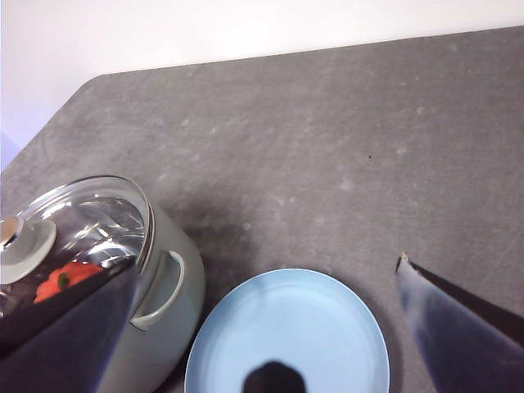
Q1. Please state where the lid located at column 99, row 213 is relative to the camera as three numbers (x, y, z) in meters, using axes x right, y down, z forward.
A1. (-0.209, 0.022, 0.458)

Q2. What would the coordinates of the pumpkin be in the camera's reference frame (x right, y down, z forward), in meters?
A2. (-0.209, 0.083, 0.400)

